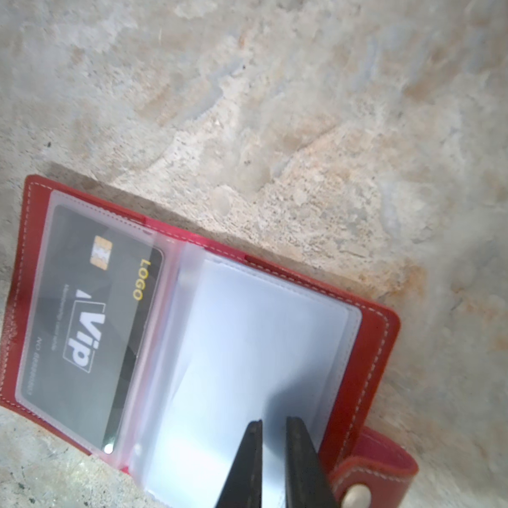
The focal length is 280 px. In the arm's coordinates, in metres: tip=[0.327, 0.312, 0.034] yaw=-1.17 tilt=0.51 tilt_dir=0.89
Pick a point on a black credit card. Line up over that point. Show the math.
Black credit card: pixel (100, 269)
Going straight down, the gripper lands at: (278, 420)
Offset right in the image ≈ -0.075 m
Offset up in the image ≈ 0.053 m
Image right, in the arm's axes = (cos(yaw), sin(yaw)) = (cos(-1.17), sin(-1.17)) = (0.390, -0.921)
Image up, in the arm's axes = (-sin(yaw), cos(yaw)) = (0.921, 0.390)
Move = offset right × image right + offset up × image up = -0.075 × (0.390, -0.921) + 0.053 × (0.921, 0.390) = (0.020, 0.090) m
Goal = tip + move = (0.327, 0.312) + (0.020, 0.090) = (0.347, 0.402) m
Length of the move = √(0.020² + 0.090²) = 0.092 m
Already lined up (within 0.02 m)? 0.092 ≥ 0.02, so no
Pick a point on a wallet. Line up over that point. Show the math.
Wallet: pixel (165, 339)
Going straight down, the gripper lands at: (278, 420)
Offset right in the image ≈ -0.047 m
Offset up in the image ≈ 0.025 m
Image right, in the arm's axes = (cos(yaw), sin(yaw)) = (cos(-1.17), sin(-1.17)) = (0.390, -0.921)
Image up, in the arm's axes = (-sin(yaw), cos(yaw)) = (0.921, 0.390)
Move = offset right × image right + offset up × image up = -0.047 × (0.390, -0.921) + 0.025 × (0.921, 0.390) = (0.005, 0.053) m
Goal = tip + move = (0.327, 0.312) + (0.005, 0.053) = (0.332, 0.365) m
Length of the move = √(0.005² + 0.053²) = 0.053 m
Already lined up (within 0.02 m)? 0.053 ≥ 0.02, so no
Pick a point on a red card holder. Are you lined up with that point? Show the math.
Red card holder: pixel (382, 457)
Going straight down, the gripper lands at: (278, 420)
Offset right in the image ≈ 0.037 m
Offset up in the image ≈ -0.010 m
Image right, in the arm's axes = (cos(yaw), sin(yaw)) = (cos(-1.17), sin(-1.17)) = (0.390, -0.921)
Image up, in the arm's axes = (-sin(yaw), cos(yaw)) = (0.921, 0.390)
Move = offset right × image right + offset up × image up = 0.037 × (0.390, -0.921) + (-0.010) × (0.921, 0.390) = (0.005, -0.038) m
Goal = tip + move = (0.327, 0.312) + (0.005, -0.038) = (0.332, 0.274) m
Length of the move = √(0.005² + (-0.038)²) = 0.038 m
Lined up (within 0.02 m)? 0.038 ≥ 0.02, so no
